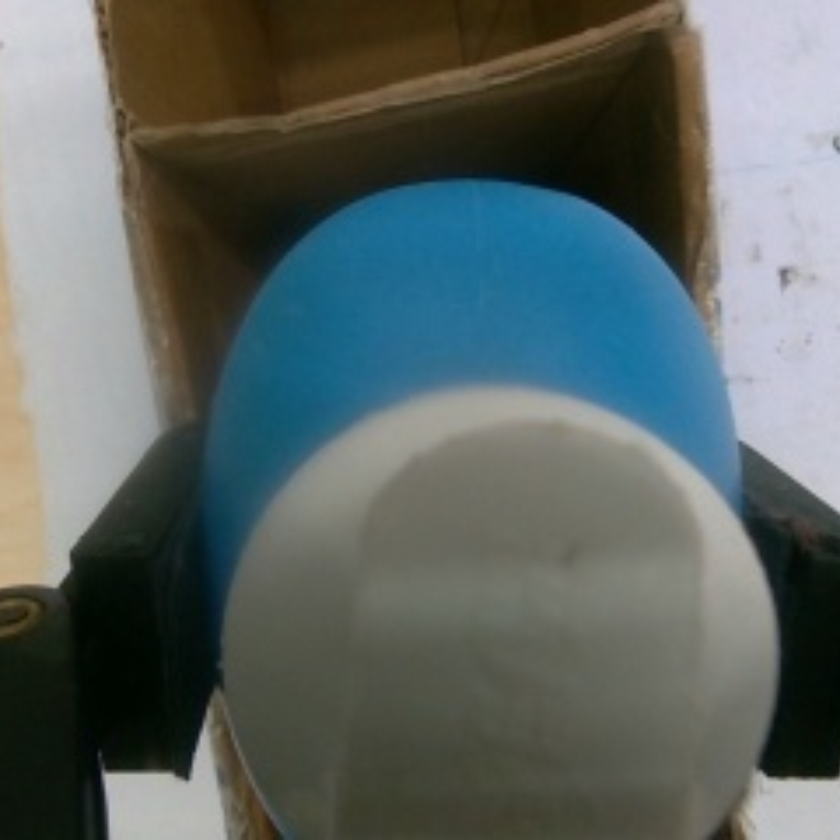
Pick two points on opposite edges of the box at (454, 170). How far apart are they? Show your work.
Real size: about 10.0 cm
Edges: (124, 212), (704, 140)
Size in the image = sqrt((704 - 124)^2 + (212 - 140)^2) = 584 px
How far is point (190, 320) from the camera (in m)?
0.15
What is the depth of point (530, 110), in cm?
14.2
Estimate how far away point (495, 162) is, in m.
0.17
